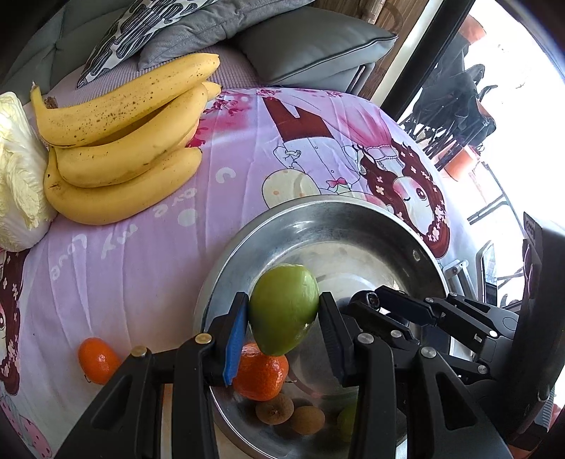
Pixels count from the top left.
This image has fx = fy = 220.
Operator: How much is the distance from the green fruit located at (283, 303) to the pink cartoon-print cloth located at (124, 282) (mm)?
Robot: The distance is about 132 mm.
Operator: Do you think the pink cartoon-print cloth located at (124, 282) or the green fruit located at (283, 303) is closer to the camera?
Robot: The closer one is the green fruit.
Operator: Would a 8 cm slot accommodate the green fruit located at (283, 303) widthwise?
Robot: Yes
